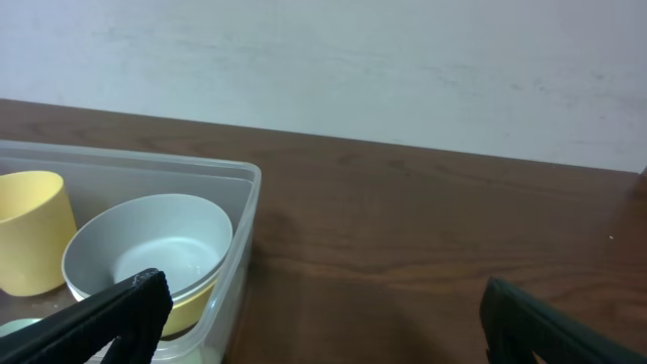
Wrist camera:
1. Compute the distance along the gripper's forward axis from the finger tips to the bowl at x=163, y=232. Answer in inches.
The bowl at x=163, y=232: 7.3 in.
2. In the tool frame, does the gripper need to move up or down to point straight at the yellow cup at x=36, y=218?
The gripper should go down.
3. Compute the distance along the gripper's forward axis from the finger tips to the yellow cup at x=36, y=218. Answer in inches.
The yellow cup at x=36, y=218: 5.2 in.
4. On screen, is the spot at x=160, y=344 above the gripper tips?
No.
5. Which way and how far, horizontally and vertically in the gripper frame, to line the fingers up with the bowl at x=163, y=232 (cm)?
You'd move 14.8 cm to the left and 9.9 cm down.
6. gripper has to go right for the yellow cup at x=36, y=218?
no
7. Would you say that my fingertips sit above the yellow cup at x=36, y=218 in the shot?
No.
